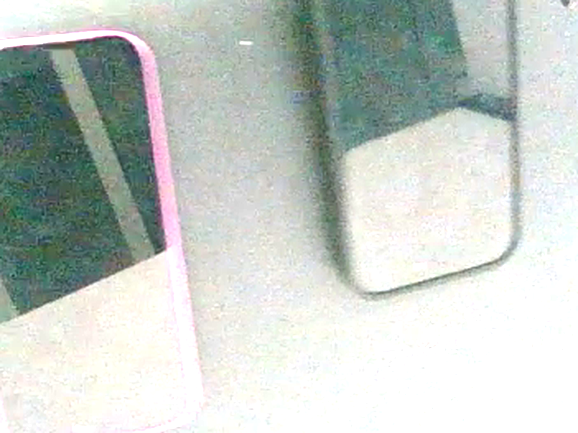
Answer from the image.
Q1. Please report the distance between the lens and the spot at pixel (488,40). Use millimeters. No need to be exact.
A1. 243mm.

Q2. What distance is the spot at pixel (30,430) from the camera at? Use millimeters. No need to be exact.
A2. 241mm.

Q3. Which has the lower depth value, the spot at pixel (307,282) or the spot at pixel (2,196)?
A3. The spot at pixel (2,196).

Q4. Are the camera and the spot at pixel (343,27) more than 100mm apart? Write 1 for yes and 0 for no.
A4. 1

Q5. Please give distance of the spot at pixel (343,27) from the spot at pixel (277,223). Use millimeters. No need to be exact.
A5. 74mm.

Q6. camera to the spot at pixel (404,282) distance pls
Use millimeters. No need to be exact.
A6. 267mm.

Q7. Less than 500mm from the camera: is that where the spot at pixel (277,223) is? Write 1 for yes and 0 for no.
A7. 1

